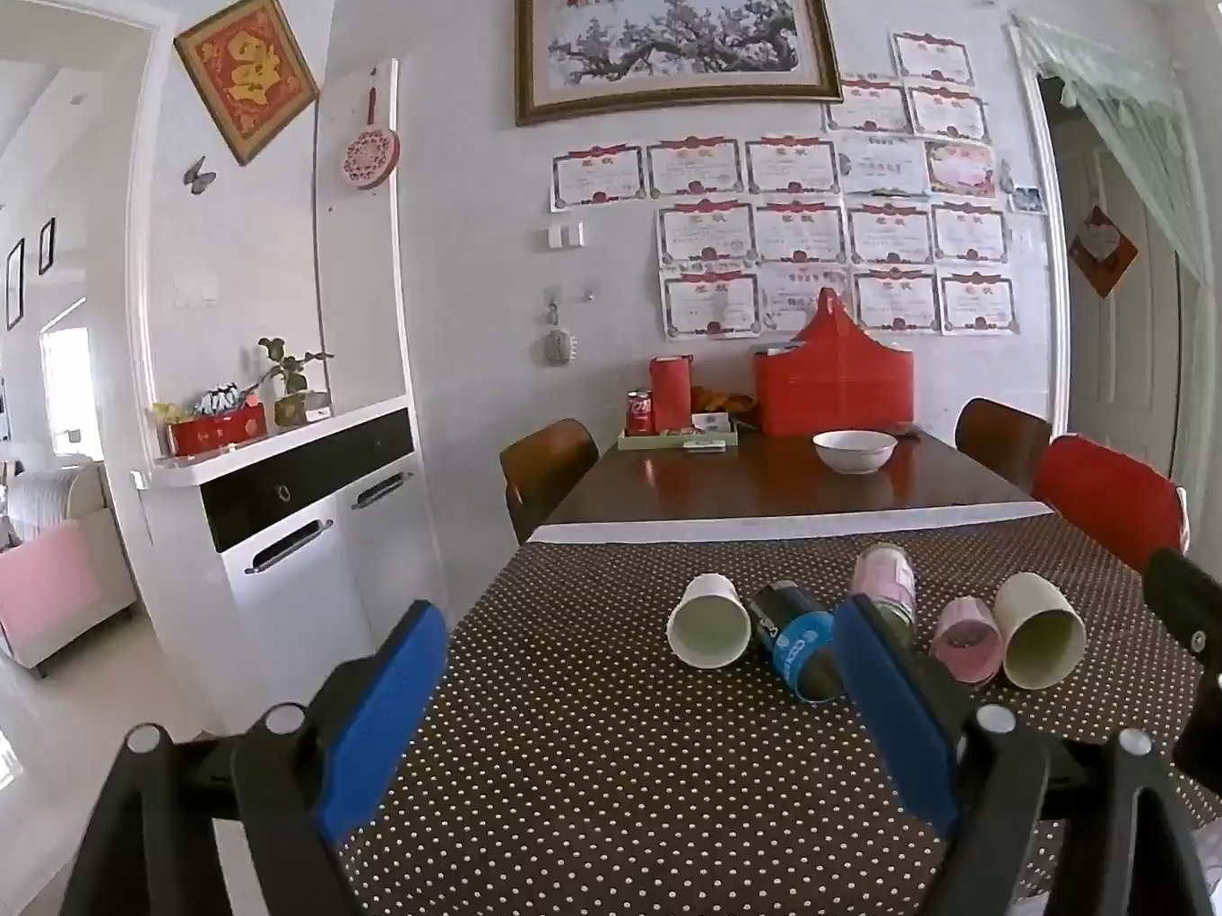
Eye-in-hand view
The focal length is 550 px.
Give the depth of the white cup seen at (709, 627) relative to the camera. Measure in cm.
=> 45
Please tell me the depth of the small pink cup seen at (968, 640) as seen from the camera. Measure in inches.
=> 14
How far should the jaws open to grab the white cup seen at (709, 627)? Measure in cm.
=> 7
